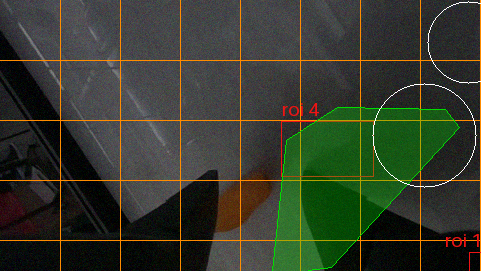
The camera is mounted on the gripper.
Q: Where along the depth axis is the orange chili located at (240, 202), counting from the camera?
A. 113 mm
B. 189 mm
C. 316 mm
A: A
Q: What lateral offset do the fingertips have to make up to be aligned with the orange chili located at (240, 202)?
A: left 11 mm
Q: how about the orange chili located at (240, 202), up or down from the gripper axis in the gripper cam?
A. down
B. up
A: A
